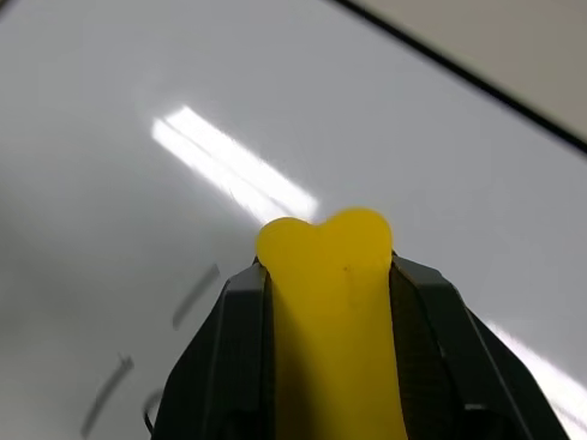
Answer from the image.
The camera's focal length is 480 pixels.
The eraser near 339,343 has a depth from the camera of 0.088 m.
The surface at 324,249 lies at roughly 0.096 m from the camera.
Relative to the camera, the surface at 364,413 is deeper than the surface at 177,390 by 0.021 m.
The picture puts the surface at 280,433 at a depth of 0.088 m.
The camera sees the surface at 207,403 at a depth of 0.061 m.
